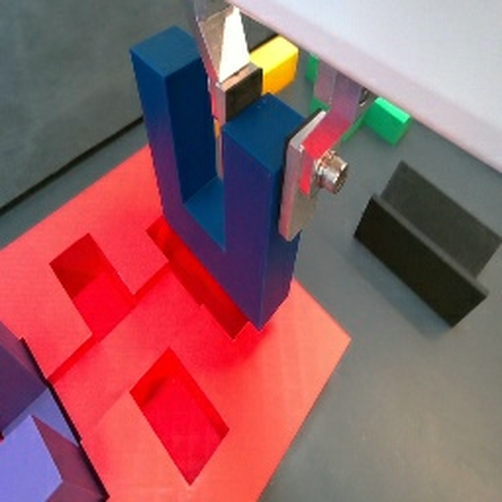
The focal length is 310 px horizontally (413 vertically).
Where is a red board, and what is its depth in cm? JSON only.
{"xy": [165, 385], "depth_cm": 24.5}
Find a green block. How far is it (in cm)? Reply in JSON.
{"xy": [385, 118], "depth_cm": 41.4}
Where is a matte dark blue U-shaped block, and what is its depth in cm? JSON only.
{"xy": [230, 224], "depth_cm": 16.1}
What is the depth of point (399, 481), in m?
0.24
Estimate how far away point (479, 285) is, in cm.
26.9
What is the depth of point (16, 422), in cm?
19.4
